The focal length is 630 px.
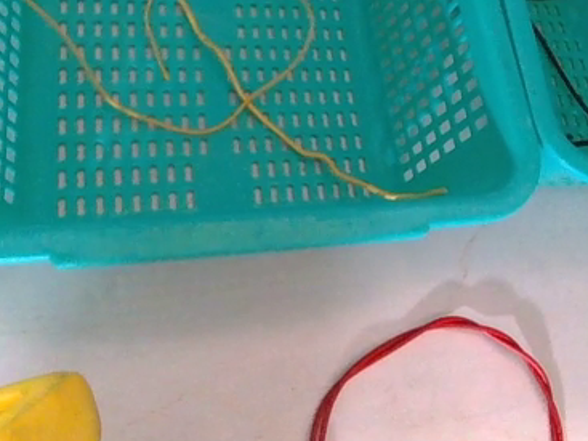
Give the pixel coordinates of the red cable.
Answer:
(558, 427)

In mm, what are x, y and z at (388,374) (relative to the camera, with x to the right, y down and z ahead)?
(51, 81, 338)

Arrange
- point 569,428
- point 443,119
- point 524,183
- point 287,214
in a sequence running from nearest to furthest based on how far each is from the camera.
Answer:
point 287,214 < point 524,183 < point 443,119 < point 569,428

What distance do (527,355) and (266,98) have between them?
0.209 m

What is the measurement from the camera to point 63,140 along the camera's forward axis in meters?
0.342

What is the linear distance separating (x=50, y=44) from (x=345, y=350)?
23.0cm

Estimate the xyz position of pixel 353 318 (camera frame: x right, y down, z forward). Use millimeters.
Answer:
(33, 52, 344)

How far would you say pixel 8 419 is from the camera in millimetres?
83

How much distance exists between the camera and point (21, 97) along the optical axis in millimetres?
338

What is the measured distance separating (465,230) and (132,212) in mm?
188

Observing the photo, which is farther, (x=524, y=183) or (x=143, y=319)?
(x=143, y=319)

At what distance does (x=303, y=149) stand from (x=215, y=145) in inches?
1.92

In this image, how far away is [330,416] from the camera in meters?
0.327

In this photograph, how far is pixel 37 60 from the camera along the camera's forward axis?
34.9cm

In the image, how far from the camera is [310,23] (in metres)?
0.392

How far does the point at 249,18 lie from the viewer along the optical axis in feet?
1.264

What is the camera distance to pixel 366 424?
32.8 centimetres

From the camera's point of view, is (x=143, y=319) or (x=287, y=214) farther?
(x=143, y=319)
